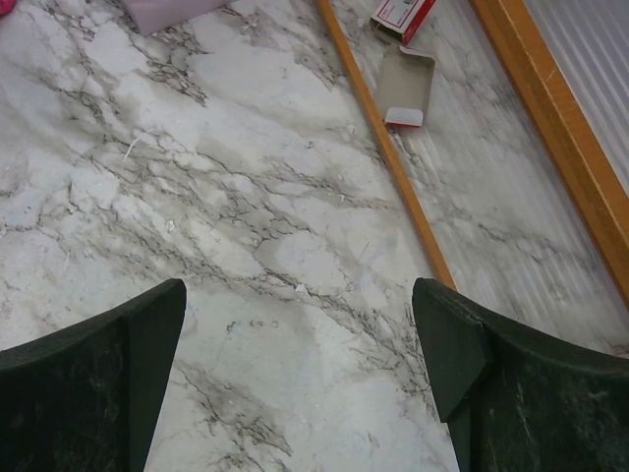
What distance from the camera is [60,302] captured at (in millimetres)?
303

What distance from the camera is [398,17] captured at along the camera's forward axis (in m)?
0.375

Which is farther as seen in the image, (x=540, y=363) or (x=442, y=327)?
(x=442, y=327)

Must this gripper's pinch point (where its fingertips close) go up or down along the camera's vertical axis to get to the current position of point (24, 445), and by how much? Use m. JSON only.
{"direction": "down", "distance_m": 0.018}

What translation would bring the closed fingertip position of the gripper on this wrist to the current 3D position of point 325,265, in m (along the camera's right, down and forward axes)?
(0.015, 0.006, 0.190)

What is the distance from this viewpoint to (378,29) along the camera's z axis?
0.391 m

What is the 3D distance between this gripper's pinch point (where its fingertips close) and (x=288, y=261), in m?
0.187

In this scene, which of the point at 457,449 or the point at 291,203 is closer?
the point at 457,449

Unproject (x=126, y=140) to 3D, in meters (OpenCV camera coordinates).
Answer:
(-0.168, -0.086, 0.340)

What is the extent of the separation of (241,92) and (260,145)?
0.184 ft

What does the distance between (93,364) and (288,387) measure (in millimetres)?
247

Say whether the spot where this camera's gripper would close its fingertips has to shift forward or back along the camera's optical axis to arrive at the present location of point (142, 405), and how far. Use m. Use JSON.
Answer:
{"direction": "back", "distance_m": 0.040}

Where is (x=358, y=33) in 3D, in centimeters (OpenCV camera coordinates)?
(4.3, -21.0, 39.7)

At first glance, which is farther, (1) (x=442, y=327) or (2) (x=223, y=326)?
(2) (x=223, y=326)

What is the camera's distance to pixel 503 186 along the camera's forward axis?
0.381 meters

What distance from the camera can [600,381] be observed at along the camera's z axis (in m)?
0.054

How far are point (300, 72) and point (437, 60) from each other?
0.484 feet

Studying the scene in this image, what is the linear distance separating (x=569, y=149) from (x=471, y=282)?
0.167 metres

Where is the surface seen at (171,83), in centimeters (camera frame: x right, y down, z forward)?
(-13.5, -14.4, 35.7)

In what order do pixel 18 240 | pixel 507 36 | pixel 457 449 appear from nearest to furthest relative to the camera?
pixel 457 449
pixel 507 36
pixel 18 240

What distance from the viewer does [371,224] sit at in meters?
0.353

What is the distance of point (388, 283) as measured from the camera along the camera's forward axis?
1.127 ft

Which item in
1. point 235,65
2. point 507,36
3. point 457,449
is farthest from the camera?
point 235,65

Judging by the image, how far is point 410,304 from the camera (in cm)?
34.1

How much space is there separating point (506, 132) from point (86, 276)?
41.5 cm

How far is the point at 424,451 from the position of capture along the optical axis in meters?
0.316

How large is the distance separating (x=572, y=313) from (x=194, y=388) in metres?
0.346
